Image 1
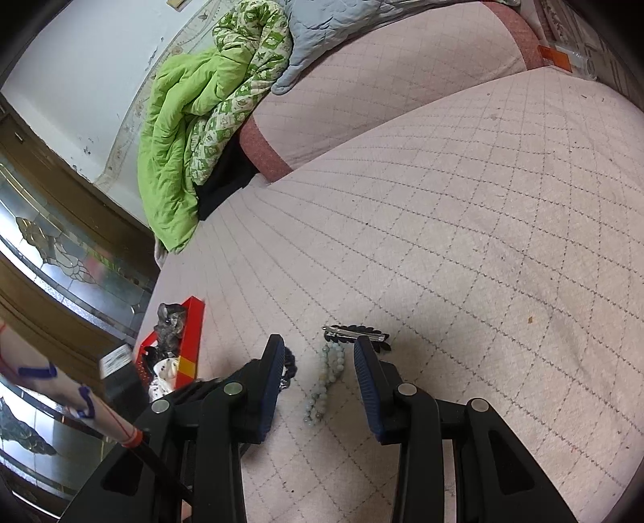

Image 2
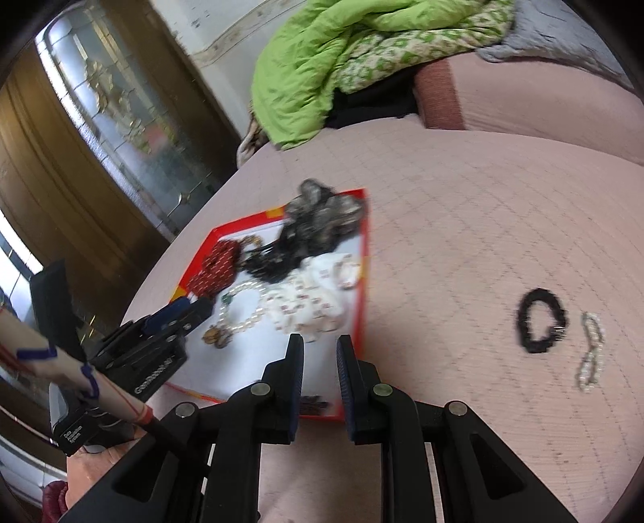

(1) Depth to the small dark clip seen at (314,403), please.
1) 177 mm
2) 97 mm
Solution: 1
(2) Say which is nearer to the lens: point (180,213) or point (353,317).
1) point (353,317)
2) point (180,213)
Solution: 1
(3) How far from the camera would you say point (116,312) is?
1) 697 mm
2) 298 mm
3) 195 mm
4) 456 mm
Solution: 1
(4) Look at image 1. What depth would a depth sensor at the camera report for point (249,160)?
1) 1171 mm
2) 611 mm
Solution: 2
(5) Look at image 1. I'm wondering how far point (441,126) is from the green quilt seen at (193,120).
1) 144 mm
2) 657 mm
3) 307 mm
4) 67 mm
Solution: 2
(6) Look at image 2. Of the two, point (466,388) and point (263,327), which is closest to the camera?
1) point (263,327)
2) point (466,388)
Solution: 2
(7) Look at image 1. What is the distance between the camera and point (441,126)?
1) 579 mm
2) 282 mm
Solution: 2
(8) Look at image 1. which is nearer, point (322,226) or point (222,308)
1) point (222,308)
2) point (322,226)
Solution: 2
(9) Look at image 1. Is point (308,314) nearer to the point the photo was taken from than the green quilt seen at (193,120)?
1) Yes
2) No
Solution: 1
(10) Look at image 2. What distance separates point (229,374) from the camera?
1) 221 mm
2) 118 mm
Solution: 1
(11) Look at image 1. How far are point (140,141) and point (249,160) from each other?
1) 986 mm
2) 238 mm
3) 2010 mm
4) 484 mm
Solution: 4
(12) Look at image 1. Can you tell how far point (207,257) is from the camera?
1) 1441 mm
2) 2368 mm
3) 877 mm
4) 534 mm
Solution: 4
